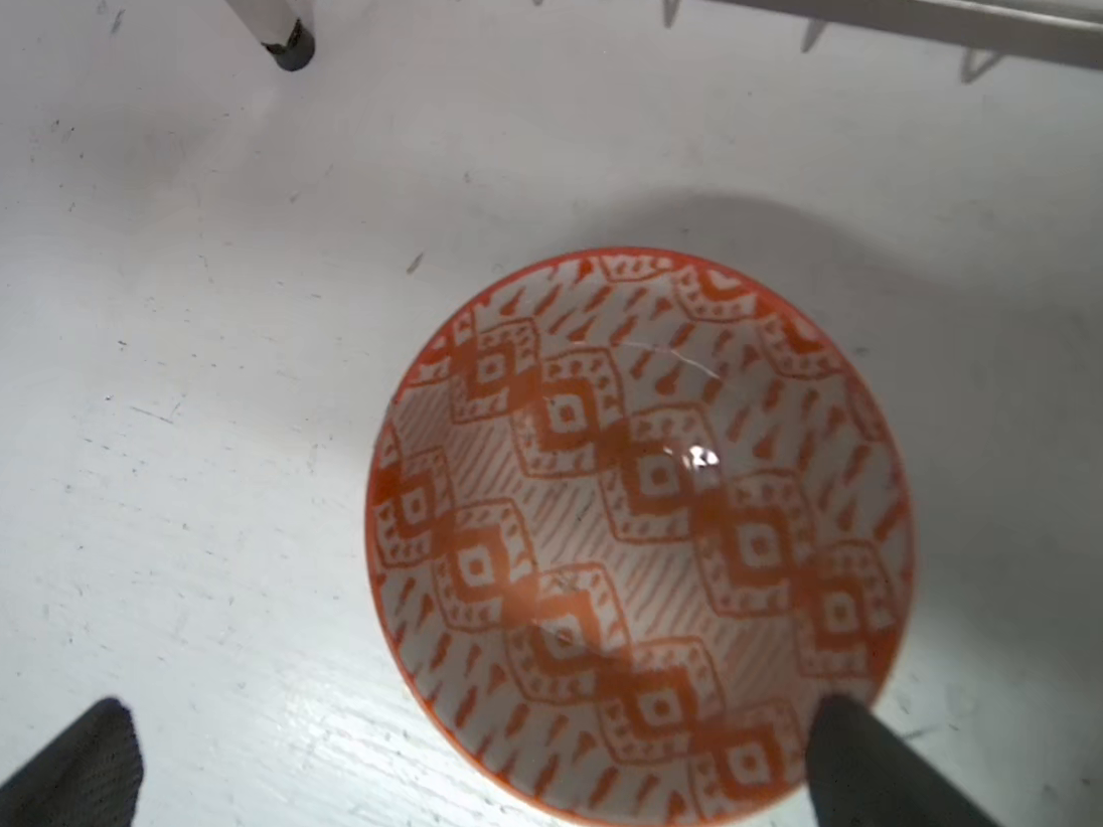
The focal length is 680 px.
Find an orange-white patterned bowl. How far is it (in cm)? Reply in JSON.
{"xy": [642, 521], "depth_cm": 19.5}
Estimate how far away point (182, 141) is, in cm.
25.3
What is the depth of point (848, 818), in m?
0.083
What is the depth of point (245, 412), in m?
0.232
